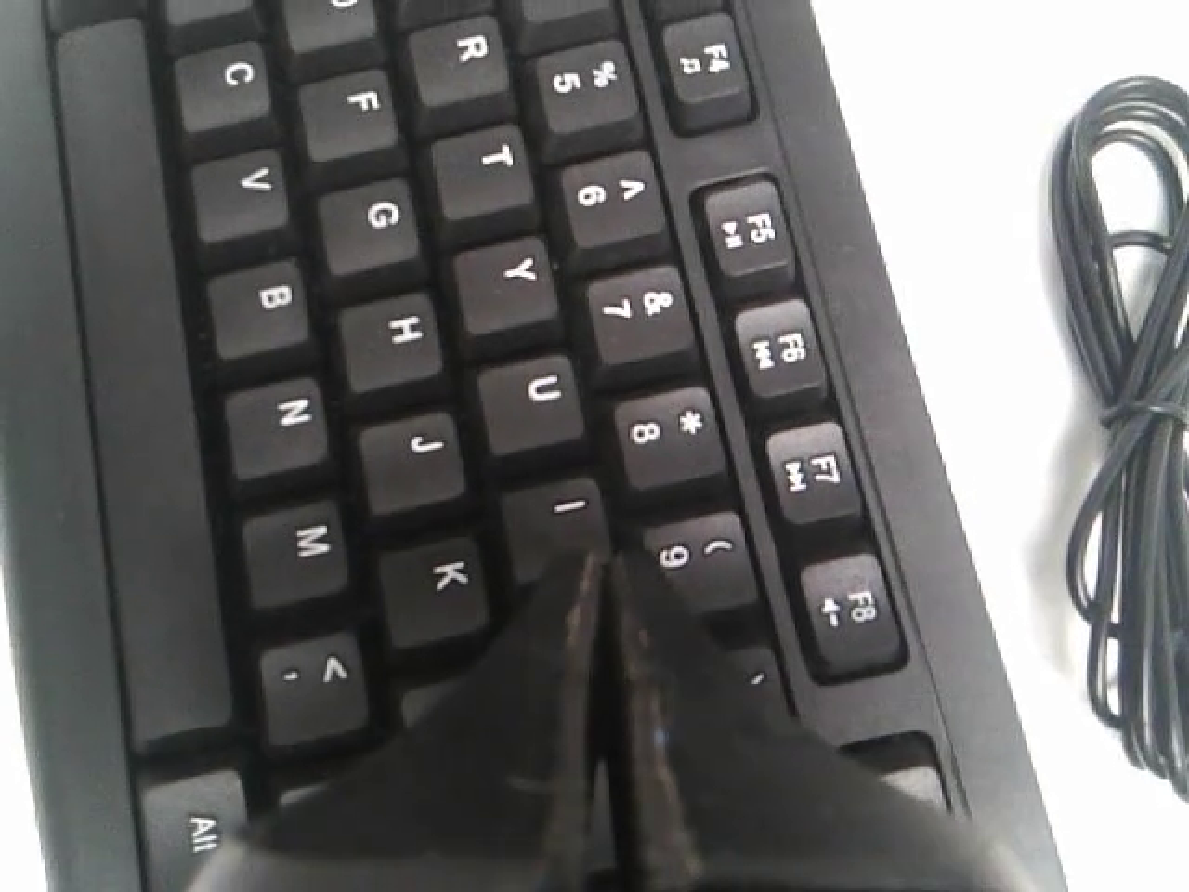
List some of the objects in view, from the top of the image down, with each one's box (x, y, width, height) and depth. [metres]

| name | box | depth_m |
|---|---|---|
| black keyboard | [0, 0, 1061, 892] | 0.139 |
| black coiled cable | [1050, 78, 139, 721] | 0.141 |

